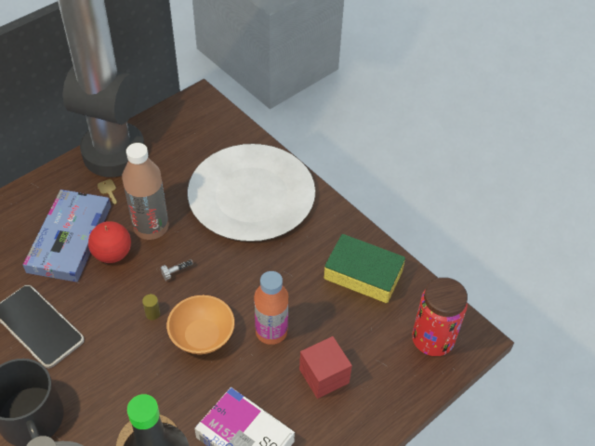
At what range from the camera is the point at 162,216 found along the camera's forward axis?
1293 mm

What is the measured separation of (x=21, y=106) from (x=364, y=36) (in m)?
1.530

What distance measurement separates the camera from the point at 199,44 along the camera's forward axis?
2636mm

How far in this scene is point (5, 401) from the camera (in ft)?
3.704

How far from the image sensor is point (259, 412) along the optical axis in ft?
3.617

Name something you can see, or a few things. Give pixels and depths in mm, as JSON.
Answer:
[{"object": "sponge", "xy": [363, 268], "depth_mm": 1249}, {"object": "phone", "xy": [39, 326], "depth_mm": 1205}]

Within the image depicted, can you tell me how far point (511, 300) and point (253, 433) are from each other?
1179mm

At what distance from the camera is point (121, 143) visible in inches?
54.22

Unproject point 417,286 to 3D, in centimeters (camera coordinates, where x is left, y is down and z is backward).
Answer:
(-18.8, 10.0, -127.5)

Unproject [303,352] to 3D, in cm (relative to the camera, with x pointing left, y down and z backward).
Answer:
(-0.8, 18.1, -113.8)

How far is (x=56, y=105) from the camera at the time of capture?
1.499 metres

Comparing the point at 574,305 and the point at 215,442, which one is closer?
the point at 215,442

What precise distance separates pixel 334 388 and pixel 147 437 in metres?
0.384

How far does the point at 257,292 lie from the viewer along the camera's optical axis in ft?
3.727

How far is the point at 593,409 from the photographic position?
190.7cm

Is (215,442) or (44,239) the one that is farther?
(44,239)

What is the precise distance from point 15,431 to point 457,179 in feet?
5.177

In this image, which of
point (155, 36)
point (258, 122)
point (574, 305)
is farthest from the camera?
point (258, 122)
